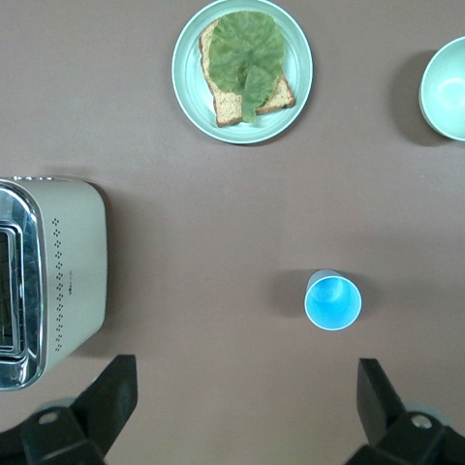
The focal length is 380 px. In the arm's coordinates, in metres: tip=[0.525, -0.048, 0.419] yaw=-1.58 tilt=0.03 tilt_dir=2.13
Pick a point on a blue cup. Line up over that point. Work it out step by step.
Blue cup: at (331, 295)
Where the gripper would land: (272, 247)
Offset right in the image ≈ 0.090 m
Offset up in the image ≈ -0.075 m
Image right, in the arm's axes = (cos(yaw), sin(yaw)) = (cos(-1.58), sin(-1.58)) = (-0.009, -1.000)
Image up, in the arm's axes = (-sin(yaw), cos(yaw)) = (1.000, -0.009)
Move = offset right * image right + offset up * image up = 0.090 * (-0.009, -1.000) + (-0.075) * (1.000, -0.009) = (-0.076, -0.089) m
Goal = tip + move = (0.525, -0.048) + (-0.076, -0.089) = (0.449, -0.137) m
Distance to move = sqrt((-0.076)^2 + (-0.089)^2) = 0.117 m
Already lined up (within 0.02 m)? 0.117 >= 0.02, so no
